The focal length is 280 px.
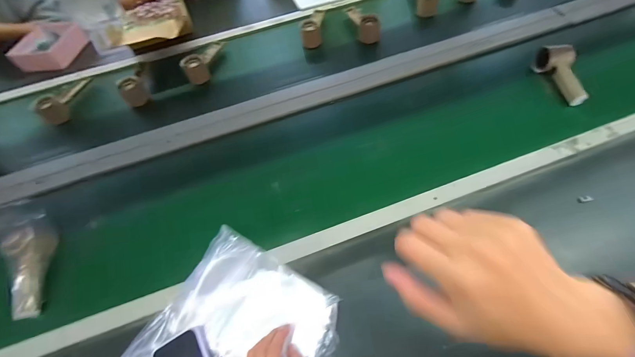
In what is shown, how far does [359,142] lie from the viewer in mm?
1086

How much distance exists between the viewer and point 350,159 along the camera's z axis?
108.9 centimetres

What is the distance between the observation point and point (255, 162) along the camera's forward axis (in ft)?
3.261

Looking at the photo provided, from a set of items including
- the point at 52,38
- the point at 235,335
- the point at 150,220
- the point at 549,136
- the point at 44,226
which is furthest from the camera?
the point at 52,38

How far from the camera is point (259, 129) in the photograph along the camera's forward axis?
39.76 inches

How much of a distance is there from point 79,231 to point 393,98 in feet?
3.202

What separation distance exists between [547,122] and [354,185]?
604mm

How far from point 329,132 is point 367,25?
0.416 m

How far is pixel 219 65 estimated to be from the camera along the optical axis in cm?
87.8

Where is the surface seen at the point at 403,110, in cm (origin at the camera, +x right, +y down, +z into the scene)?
(31.3, -24.6, 102.8)

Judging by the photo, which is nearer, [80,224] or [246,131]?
[80,224]

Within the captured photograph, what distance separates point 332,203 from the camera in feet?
3.544

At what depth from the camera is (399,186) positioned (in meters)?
1.047

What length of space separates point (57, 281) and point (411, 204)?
65.6 centimetres

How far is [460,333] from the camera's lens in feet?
0.612

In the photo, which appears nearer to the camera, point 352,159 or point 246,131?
point 246,131

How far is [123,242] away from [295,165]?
23.75 inches

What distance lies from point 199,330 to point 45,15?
3.979 feet

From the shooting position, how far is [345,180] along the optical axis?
1.090 m

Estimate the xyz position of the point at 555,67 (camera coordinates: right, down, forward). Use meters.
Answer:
(0.530, -0.247, 0.628)

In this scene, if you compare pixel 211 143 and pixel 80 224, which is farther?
pixel 211 143

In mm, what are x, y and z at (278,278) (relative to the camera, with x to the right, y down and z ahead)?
(-64, 166, 469)

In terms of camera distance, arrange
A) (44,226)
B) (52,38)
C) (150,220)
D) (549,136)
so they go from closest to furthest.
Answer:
(44,226), (150,220), (549,136), (52,38)
